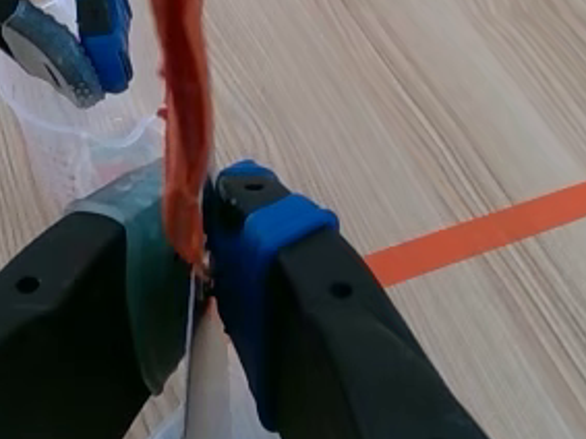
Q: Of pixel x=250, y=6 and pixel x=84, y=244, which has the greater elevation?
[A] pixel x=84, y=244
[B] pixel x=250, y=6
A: [A] pixel x=84, y=244
